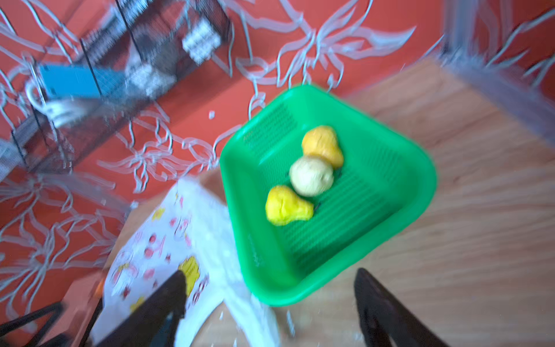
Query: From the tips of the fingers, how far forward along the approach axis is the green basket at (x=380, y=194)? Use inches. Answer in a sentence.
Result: The green basket at (x=380, y=194) lies ahead of the gripper tips, along the gripper axis, by 7.9 inches.
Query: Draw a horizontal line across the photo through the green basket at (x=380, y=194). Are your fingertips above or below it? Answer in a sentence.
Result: In the photo, the fingertips are below the green basket at (x=380, y=194).
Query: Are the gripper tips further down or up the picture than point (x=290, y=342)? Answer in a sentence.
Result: In the picture, the gripper tips appear further up.
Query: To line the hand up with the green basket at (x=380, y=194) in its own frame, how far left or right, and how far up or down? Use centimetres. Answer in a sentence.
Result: The sideways and vertical offset from the gripper's axis to the green basket at (x=380, y=194) is 17.3 centimetres to the right and 8.5 centimetres down.
